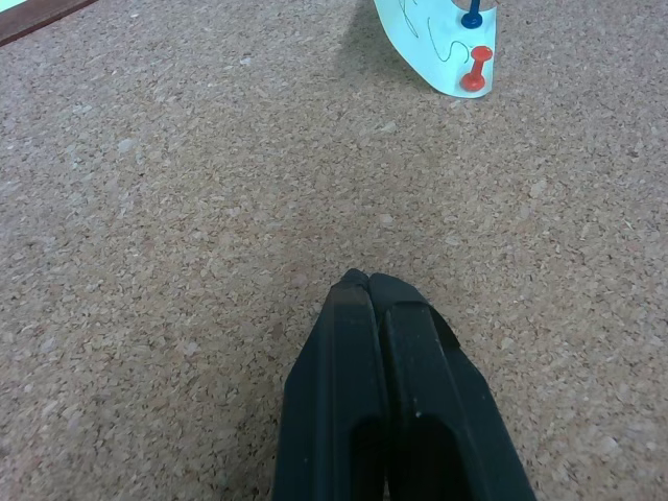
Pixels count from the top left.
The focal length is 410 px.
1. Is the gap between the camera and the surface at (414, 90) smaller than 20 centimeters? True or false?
True
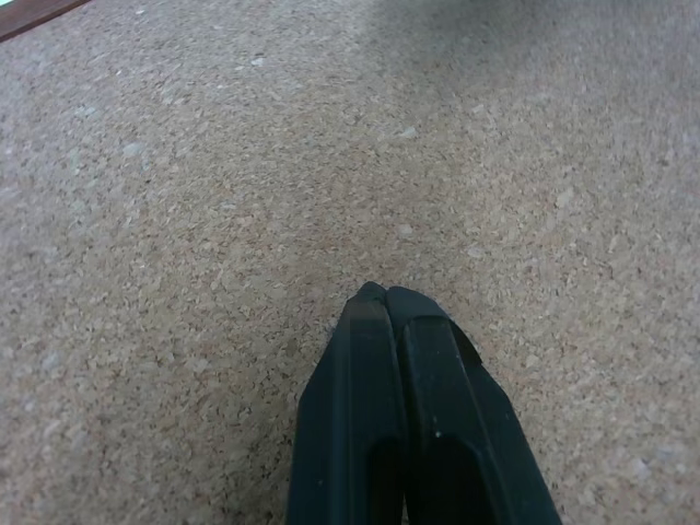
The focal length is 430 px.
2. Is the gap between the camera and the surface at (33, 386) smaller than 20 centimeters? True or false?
True
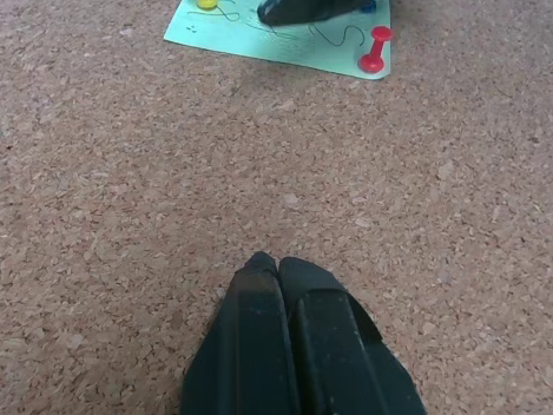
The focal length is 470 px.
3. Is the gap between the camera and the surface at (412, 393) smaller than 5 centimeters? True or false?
False
